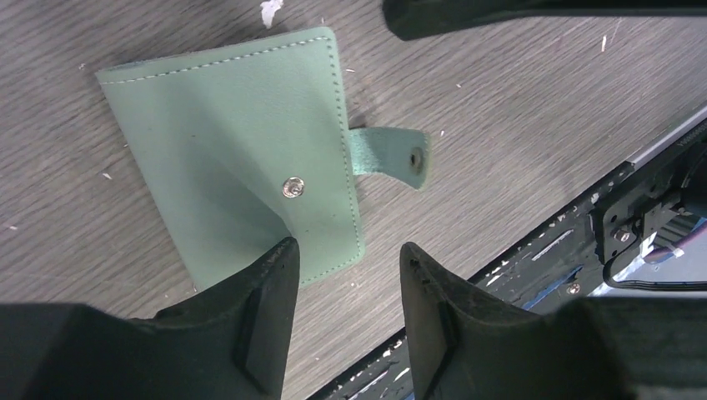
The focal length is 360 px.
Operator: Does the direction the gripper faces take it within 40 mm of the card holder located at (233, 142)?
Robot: no
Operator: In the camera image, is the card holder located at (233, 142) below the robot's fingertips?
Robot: no
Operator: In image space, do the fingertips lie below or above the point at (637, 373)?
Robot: above
